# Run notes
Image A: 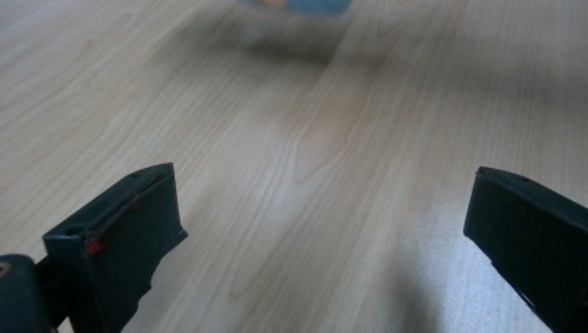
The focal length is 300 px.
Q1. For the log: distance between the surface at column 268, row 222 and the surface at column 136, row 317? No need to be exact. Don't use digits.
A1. seven centimetres

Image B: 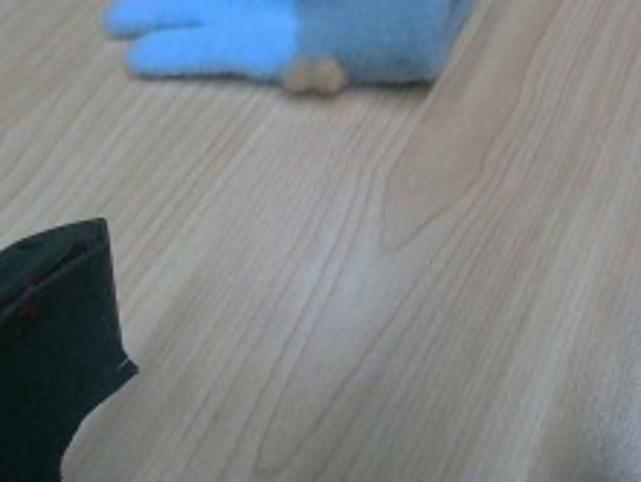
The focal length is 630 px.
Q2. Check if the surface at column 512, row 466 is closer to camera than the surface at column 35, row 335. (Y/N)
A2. N

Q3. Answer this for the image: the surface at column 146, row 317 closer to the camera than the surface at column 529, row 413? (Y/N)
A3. N

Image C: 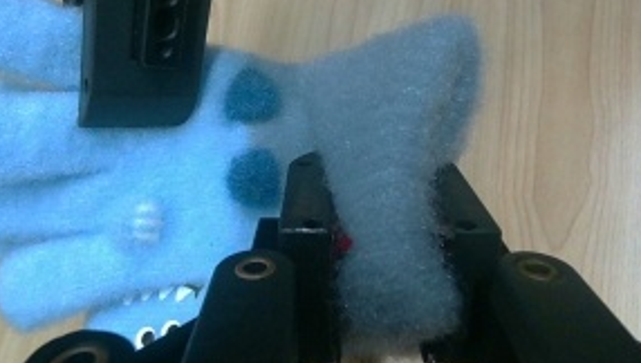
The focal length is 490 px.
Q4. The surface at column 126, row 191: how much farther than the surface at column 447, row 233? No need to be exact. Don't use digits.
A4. four centimetres

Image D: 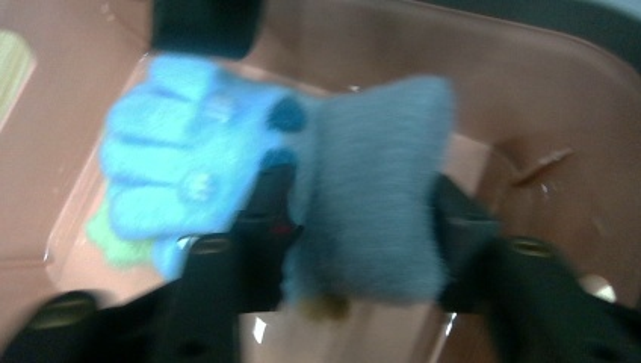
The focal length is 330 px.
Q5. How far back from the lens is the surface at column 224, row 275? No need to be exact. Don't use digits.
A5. six centimetres

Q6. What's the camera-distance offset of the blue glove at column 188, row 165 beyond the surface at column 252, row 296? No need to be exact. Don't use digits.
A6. four centimetres

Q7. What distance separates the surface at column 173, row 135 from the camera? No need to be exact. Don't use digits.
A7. twelve centimetres

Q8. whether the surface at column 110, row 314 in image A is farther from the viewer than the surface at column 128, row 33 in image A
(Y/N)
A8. N

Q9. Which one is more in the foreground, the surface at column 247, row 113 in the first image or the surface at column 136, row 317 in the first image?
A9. the surface at column 136, row 317 in the first image

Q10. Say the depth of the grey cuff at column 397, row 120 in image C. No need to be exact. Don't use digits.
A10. nine centimetres

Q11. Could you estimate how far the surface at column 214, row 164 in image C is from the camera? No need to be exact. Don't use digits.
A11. twelve centimetres

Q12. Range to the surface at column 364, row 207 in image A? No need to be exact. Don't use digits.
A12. fourteen centimetres

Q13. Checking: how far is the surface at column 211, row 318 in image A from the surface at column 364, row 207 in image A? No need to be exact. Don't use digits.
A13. eight centimetres

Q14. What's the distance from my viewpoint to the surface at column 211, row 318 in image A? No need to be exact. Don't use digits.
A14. twelve centimetres

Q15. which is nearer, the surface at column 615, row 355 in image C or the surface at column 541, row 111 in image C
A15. the surface at column 615, row 355 in image C

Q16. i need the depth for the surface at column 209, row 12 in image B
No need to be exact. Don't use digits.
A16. twenty-one centimetres

